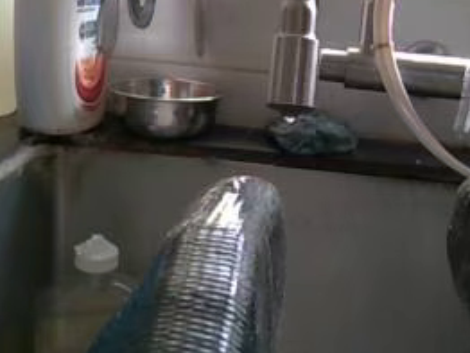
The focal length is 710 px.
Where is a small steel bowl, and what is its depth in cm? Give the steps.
Position in the image: (162, 108)
Opposite edges: (110, 108), (216, 108)
Span in the image = 216 - 110 = 106 px
Actual span ≈ 8.4 cm
Distance from the camera = focal length * actual span / span in the image = 710 * 8.4 / 106 = 56.3 cm
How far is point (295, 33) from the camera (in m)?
0.339
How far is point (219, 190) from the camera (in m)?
0.088
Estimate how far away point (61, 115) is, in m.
0.508
